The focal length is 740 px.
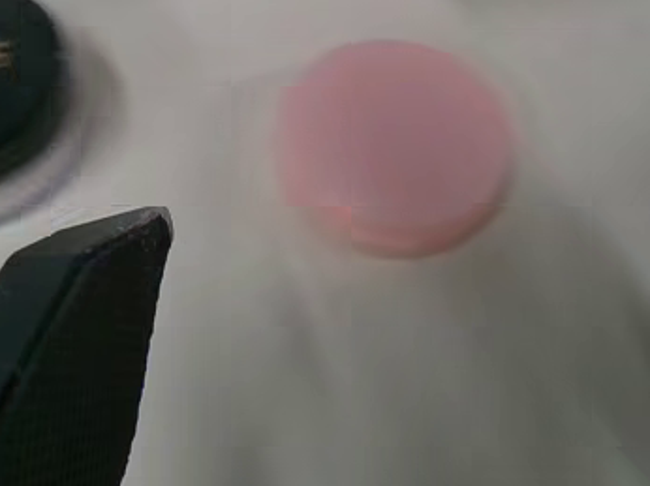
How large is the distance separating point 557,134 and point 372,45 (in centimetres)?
5.2

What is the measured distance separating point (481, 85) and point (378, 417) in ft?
0.285

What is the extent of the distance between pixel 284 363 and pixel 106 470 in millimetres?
73

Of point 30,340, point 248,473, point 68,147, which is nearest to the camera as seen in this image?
point 30,340

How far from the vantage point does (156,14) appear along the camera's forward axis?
193 millimetres

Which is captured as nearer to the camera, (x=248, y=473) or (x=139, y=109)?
(x=248, y=473)

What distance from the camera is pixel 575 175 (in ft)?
0.585

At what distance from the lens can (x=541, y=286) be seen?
16.3 cm

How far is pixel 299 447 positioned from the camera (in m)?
0.143

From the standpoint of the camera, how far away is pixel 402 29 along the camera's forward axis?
0.647ft

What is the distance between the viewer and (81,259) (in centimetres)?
7.5

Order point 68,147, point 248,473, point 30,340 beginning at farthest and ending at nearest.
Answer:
point 68,147 > point 248,473 > point 30,340

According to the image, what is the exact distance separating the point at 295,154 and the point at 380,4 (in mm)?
61

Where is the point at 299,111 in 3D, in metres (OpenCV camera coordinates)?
(-0.006, -0.031, 0.173)

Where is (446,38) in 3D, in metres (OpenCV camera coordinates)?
(0.033, -0.056, 0.197)

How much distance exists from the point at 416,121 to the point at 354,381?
2.54 inches

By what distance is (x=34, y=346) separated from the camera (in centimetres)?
6.5

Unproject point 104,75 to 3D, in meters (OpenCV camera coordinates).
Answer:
(-0.055, -0.042, 0.182)

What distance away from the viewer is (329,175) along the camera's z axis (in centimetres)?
16.7

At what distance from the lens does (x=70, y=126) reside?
0.552 ft

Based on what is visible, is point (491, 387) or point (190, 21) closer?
point (491, 387)

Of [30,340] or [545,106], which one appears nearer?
[30,340]

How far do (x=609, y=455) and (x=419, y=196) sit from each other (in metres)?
0.065
